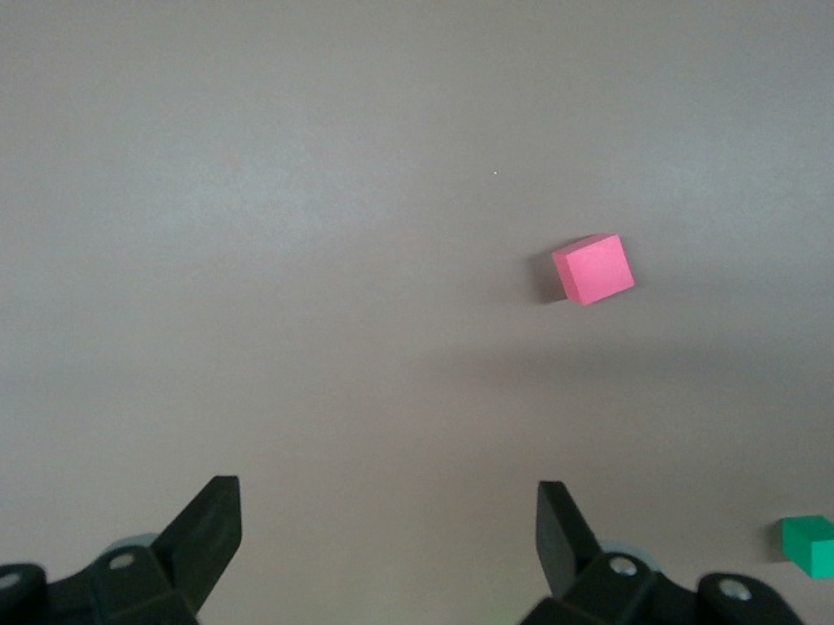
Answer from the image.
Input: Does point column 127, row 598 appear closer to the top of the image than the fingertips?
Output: No.
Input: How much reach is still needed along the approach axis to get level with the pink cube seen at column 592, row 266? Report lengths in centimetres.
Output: 38.1 centimetres.
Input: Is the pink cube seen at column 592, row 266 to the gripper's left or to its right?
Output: Right.
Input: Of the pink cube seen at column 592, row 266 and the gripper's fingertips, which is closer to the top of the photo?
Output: The pink cube seen at column 592, row 266.
